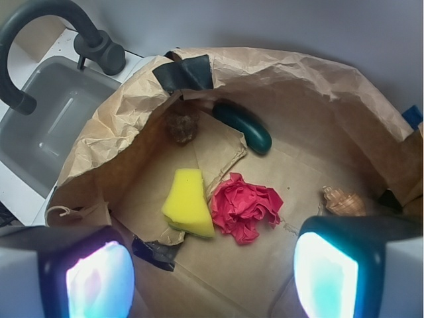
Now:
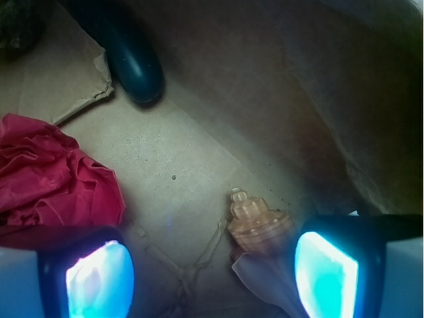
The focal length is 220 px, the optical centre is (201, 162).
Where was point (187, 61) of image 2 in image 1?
[279, 127]
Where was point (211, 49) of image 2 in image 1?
[293, 119]
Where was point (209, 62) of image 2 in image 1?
[292, 125]
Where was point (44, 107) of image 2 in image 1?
[213, 166]
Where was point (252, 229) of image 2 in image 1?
[339, 202]
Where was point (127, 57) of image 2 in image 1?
[255, 134]
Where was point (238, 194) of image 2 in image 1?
[327, 188]
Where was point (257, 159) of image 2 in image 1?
[330, 168]
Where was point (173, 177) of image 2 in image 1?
[288, 188]
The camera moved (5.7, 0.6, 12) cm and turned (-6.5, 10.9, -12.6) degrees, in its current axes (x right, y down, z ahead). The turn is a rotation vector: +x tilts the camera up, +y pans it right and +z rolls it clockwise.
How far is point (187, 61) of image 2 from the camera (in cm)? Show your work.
Same point in image 1: (279, 127)
Lens distortion: small
Corrected for the turn = (279, 127) rotated by (6.5, -10.9, 12.6) degrees = (244, 116)
Shift in x = 244 - 187 = 57 px
Pixels from centre = 244 - 201 = 43 px
Depth = (focal length * move right - pixels from centre * move ahead) / shift = (220 * 5.7 - 43 * 12) / 57 = (1254 - 516) / 57 = 738 / 57 = 12.9 cm
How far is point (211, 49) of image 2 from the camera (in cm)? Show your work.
Same point in image 1: (293, 119)
Lens distortion: small
Corrected for the turn = (293, 119) rotated by (6.5, -10.9, 12.6) degrees = (258, 112)
Shift in y = 112 - 49 = 63 px
Pixels from centre = 112 - 162 = -50 px
Depth = (focal length * move down - pixels from centre * move ahead) / shift = (220 * 0.6 - (-50) * 12) / 63 = (132 - (-600)) / 63 = 732 / 63 = 11.6 cm
